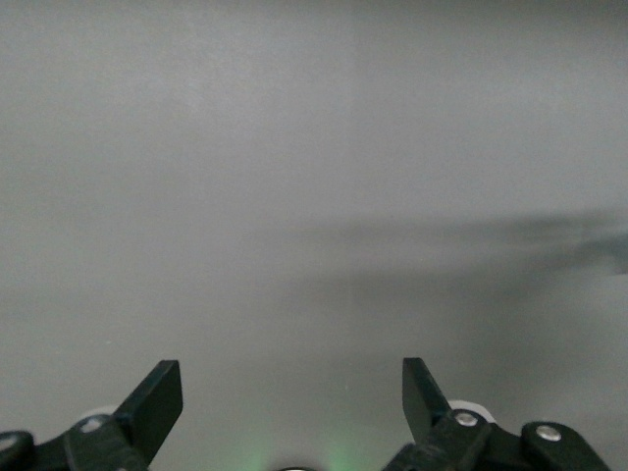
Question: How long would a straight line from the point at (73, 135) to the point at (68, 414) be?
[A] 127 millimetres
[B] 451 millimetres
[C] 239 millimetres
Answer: [B] 451 millimetres

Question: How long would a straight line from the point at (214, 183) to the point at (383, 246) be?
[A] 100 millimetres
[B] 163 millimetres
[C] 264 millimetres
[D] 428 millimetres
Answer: [C] 264 millimetres

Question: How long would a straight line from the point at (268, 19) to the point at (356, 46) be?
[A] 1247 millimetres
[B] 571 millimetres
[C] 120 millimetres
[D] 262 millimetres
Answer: [C] 120 millimetres

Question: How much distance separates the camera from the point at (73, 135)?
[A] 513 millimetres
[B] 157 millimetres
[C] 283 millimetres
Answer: [A] 513 millimetres

